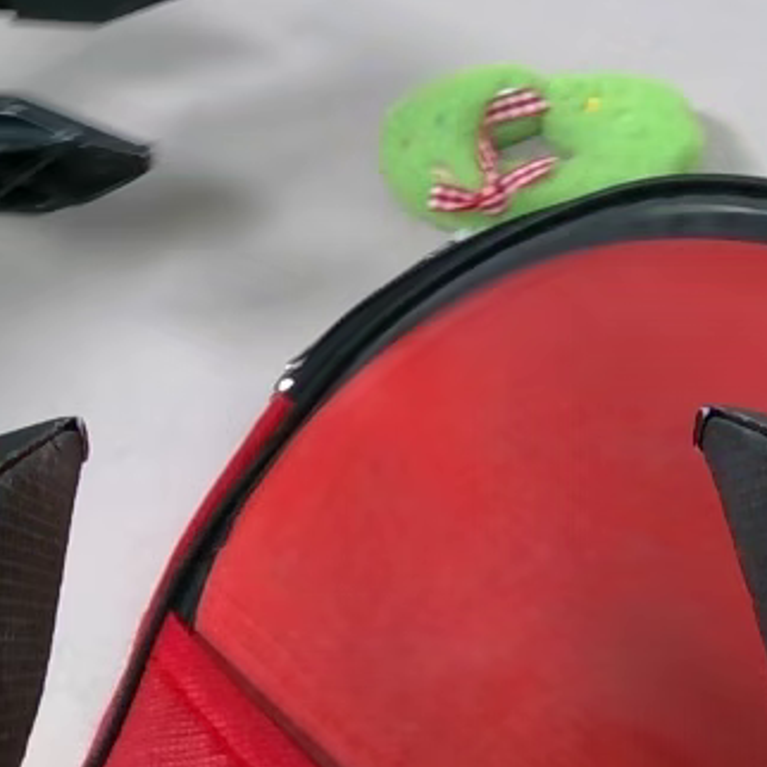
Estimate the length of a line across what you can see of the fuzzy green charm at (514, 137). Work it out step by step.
Physical size ~ 7.9 cm
Opposite edges: (383, 173), (678, 93)
Size in the image = sqrt((678 - 383)**2 + (173 - 93)**2) = 306 px
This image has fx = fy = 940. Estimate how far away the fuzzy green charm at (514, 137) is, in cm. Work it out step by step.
Distance = focal length * physical size / size in the image = 940 * 7.9 / 306 = 24.3 cm
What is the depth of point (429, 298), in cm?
22.0
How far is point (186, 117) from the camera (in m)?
0.321
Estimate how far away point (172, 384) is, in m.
0.258
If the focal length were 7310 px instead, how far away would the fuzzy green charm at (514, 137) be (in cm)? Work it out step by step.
Distance = focal length * physical size / size in the image = 7310 * 7.9 / 306 = 188.7 cm
